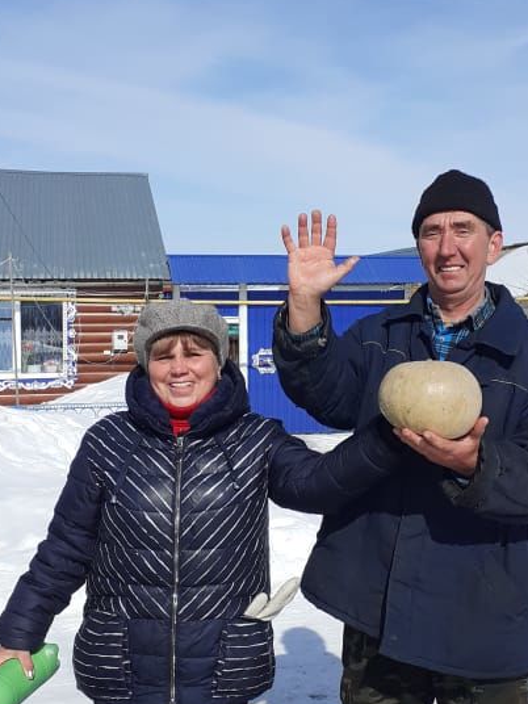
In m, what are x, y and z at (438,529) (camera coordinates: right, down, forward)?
(0.47, 0.48, 2.66)

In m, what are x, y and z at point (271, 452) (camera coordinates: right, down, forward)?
(0.02, 0.27, 2.71)

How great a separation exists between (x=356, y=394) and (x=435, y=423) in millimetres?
726

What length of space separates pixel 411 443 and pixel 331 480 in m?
0.32

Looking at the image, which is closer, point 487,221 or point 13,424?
point 487,221

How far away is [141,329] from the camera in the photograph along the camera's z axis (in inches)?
105

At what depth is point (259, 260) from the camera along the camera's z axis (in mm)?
18031

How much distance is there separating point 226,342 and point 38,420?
9.14 meters

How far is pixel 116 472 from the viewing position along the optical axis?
8.50 feet

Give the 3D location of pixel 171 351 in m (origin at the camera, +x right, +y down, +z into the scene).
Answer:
(-0.24, 0.00, 2.64)

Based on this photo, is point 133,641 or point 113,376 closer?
point 133,641

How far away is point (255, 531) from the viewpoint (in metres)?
2.68

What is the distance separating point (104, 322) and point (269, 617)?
1555 centimetres

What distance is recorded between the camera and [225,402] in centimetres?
264

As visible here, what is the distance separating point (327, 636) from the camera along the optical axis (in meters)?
5.65

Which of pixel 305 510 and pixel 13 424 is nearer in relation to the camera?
pixel 305 510

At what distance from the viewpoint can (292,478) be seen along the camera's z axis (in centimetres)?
262

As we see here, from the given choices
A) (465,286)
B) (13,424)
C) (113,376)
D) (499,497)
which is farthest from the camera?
(113,376)

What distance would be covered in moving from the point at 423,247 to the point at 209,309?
641mm

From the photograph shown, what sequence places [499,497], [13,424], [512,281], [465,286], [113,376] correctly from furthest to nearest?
[512,281] → [113,376] → [13,424] → [465,286] → [499,497]

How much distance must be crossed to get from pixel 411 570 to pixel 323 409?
22.2 inches

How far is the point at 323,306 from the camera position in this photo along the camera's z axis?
2762mm

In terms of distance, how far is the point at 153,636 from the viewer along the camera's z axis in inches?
99.8
